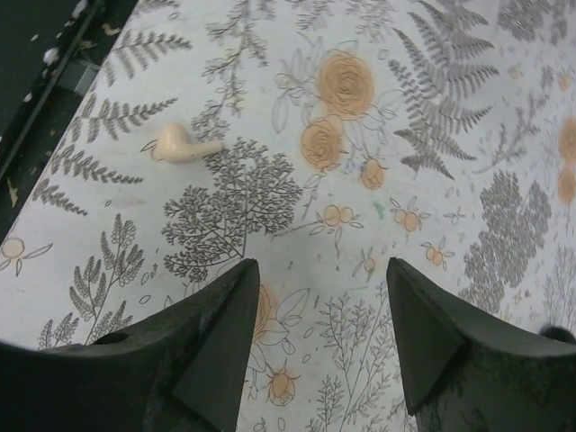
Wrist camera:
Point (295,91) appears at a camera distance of 8.8 inches.
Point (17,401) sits 1.6 inches from the camera.
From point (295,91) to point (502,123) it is 7.0 inches.
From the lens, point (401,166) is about 10.0 inches away.
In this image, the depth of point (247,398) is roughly 8.6 inches.
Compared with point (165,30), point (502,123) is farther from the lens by 3.7 inches.
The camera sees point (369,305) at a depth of 9.7 inches.
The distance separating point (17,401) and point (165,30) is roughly 7.6 inches.
